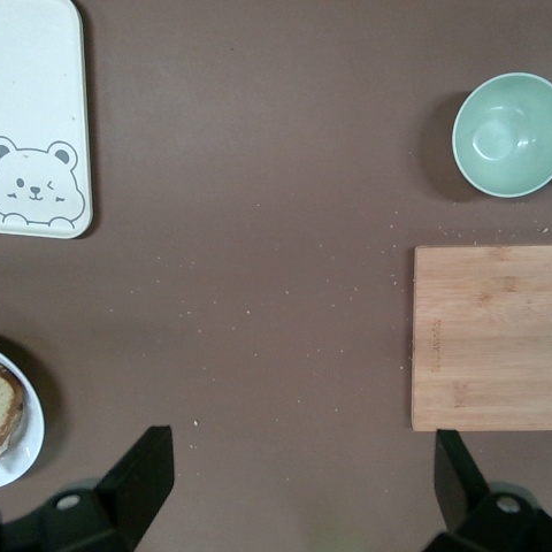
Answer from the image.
Compute the distance from the fingertips to the wooden cutting board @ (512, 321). Roughly is fine. Say it as you would aloud.
Forty-two centimetres

